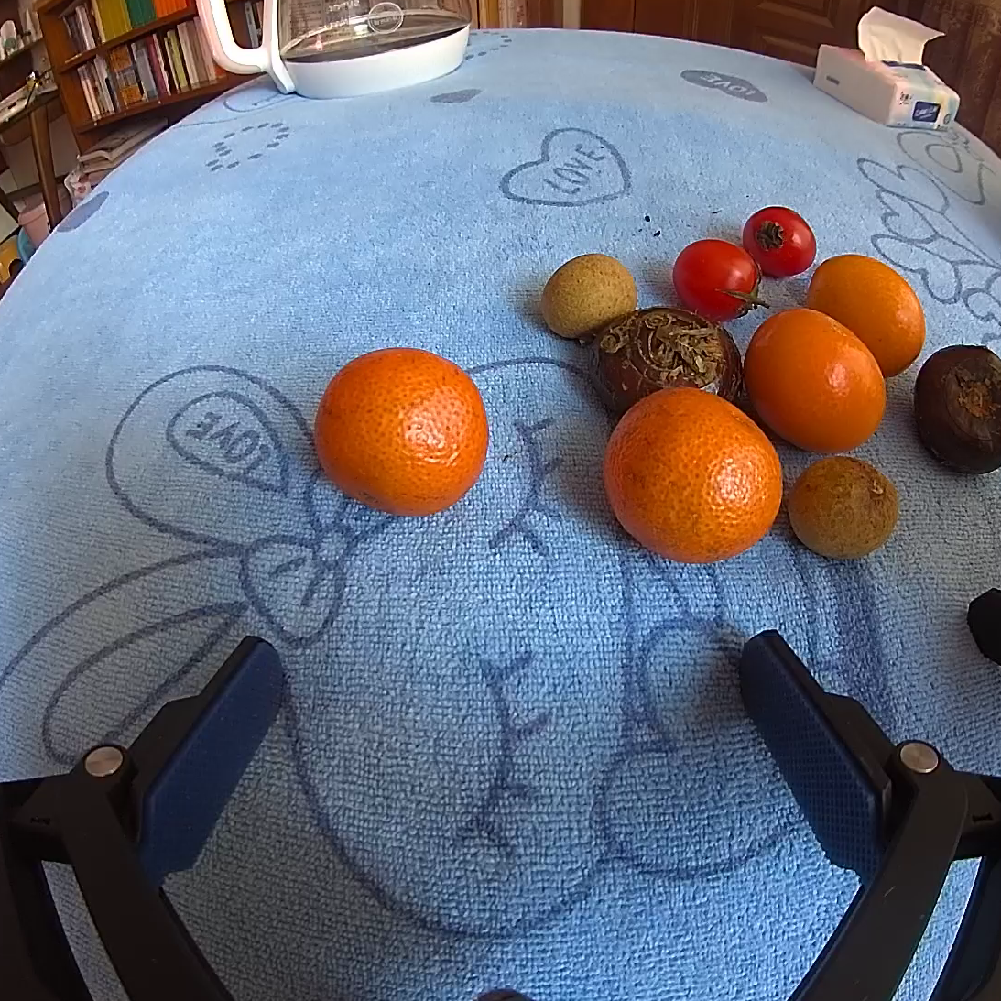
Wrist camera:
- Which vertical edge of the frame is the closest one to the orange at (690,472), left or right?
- right
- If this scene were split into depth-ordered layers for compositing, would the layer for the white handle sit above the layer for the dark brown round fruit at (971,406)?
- no
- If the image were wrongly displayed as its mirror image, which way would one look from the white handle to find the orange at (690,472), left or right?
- left
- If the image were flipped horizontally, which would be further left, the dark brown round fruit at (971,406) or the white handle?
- the dark brown round fruit
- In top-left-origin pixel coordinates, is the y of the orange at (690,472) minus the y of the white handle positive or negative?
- positive
